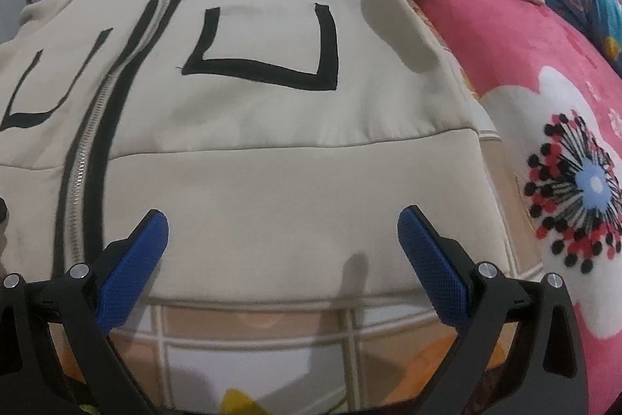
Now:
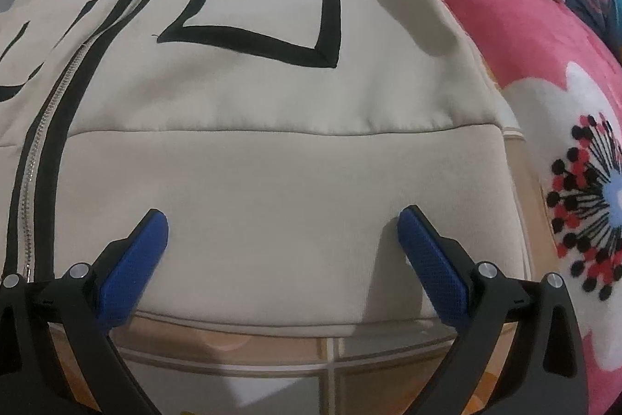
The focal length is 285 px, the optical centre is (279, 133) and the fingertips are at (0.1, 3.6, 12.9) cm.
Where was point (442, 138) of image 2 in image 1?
[427, 144]
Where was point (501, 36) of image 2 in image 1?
[480, 48]
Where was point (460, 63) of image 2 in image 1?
[440, 78]
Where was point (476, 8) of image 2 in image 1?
[457, 24]
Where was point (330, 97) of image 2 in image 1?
[333, 115]
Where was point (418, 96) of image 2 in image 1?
[406, 108]
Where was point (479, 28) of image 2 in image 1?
[460, 42]
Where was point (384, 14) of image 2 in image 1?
[375, 37]
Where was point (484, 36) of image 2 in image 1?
[464, 49]
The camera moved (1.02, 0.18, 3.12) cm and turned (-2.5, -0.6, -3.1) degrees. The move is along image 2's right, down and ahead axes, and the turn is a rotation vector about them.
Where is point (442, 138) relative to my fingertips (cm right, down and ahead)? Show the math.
In image 1: (427, 144)
Lens distortion: too large to triangulate
Depth: about 12.3 cm
Right of the camera: about 8.0 cm
Down from the camera: about 0.3 cm
From the fingertips = (right, down, depth) - fingertips = (8.0, 0.3, 12.3) - (0.1, 3.6, 12.9) = (7.9, -3.3, -0.6) cm
Would the fingertips close on that exact spot? no
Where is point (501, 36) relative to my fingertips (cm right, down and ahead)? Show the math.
In image 1: (480, 48)
Lens distortion: too large to triangulate
Depth: about 16.9 cm
Right of the camera: about 18.1 cm
Down from the camera: about -7.9 cm
From the fingertips = (right, down, depth) - fingertips = (18.1, -7.9, 16.9) - (0.1, 3.6, 12.9) = (18.0, -11.5, 4.0) cm
Would the fingertips close on that exact spot? no
